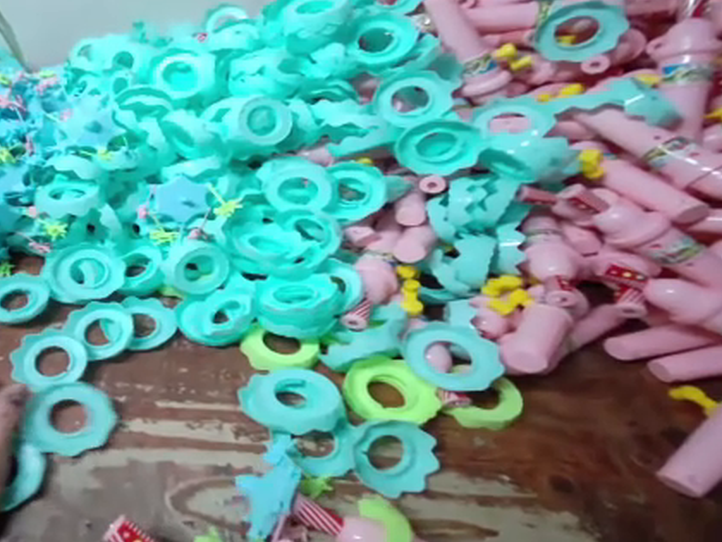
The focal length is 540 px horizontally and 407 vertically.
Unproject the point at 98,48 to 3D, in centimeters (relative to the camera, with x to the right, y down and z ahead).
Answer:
(-24.8, -30.1, 47.5)

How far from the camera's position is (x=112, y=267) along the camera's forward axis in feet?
1.289

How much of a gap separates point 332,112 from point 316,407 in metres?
0.303

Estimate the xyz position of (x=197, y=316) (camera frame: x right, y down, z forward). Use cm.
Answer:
(-12.1, 5.0, 41.5)

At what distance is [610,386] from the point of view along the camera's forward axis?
50.7 cm

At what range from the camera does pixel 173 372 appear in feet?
1.300

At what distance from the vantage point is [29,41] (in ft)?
1.759

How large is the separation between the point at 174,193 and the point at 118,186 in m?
0.073

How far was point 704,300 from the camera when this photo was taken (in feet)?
1.590

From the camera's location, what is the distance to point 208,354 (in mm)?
415

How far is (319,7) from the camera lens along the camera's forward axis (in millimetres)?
453

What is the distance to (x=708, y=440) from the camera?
467 millimetres

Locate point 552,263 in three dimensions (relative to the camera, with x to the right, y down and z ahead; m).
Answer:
(0.126, -0.010, 0.492)

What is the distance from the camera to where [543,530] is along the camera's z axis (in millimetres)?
415
